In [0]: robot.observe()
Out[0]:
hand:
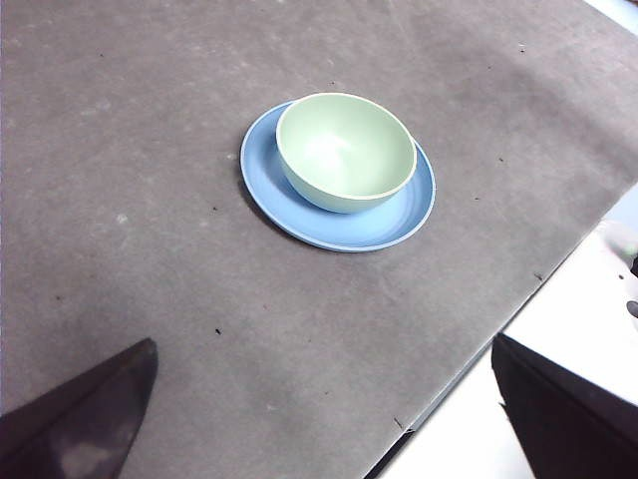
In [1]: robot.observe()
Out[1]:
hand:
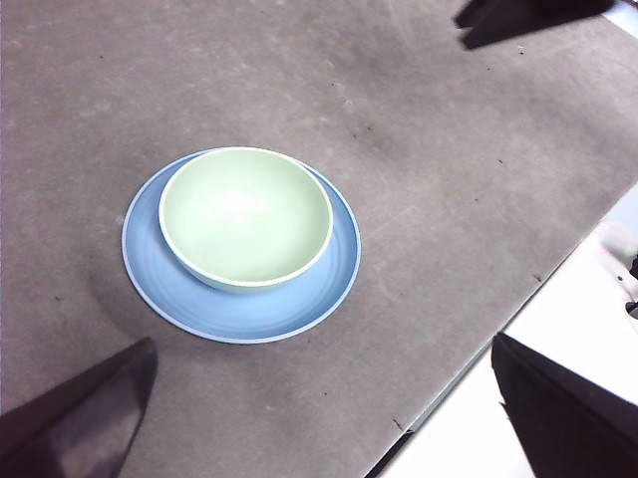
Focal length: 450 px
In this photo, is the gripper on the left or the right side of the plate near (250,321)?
right

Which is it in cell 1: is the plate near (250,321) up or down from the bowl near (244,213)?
down

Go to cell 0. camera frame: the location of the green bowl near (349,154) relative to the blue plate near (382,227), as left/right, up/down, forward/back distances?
30 mm left / 79 mm up / 40 mm forward

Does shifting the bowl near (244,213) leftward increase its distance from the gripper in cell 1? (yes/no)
yes

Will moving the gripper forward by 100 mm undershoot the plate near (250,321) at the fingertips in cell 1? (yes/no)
yes

